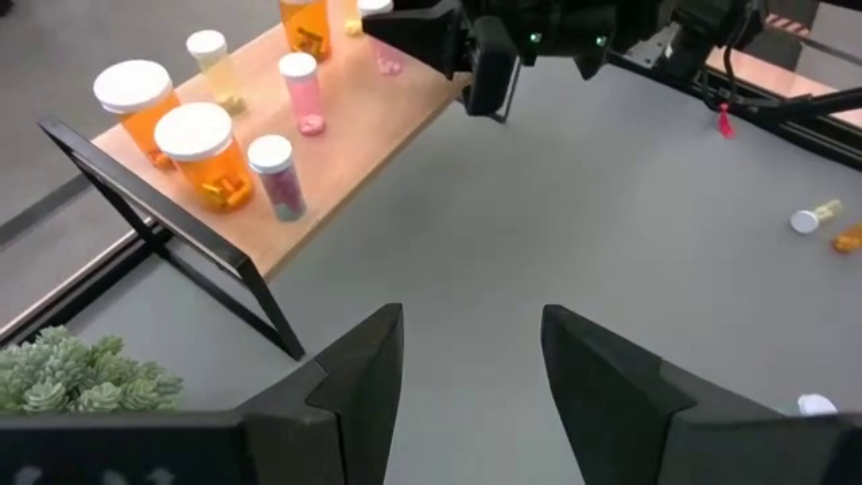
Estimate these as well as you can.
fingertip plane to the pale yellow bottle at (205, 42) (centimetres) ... 25
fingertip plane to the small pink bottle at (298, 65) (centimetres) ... 24
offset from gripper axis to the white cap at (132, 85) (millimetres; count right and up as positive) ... -211, 58
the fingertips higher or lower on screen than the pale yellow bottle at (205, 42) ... lower
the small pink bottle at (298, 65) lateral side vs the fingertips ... left
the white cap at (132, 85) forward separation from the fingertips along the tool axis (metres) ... 0.21
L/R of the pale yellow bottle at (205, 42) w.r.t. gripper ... left
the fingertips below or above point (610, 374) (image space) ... above
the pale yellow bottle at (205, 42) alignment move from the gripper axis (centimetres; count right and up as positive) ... -18, 9
